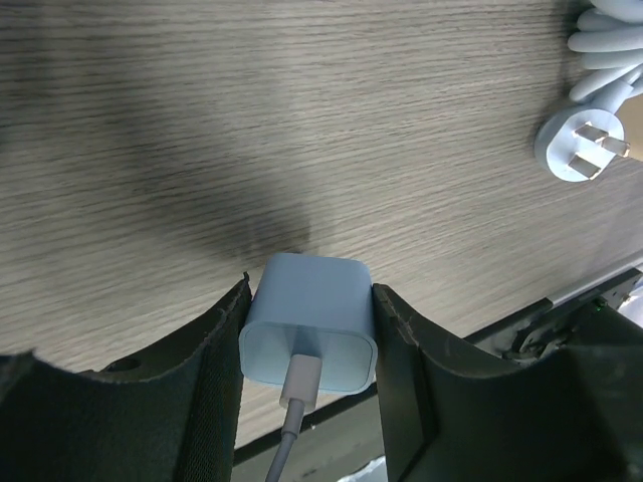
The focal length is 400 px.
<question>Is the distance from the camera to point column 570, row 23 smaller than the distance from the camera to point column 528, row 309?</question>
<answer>Yep</answer>
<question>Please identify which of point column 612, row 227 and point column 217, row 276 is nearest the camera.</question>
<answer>point column 217, row 276</answer>
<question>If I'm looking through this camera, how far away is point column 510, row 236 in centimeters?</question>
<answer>25.7</answer>
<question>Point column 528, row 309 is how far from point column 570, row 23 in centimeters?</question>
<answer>24.7</answer>
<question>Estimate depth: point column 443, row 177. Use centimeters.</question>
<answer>18.9</answer>
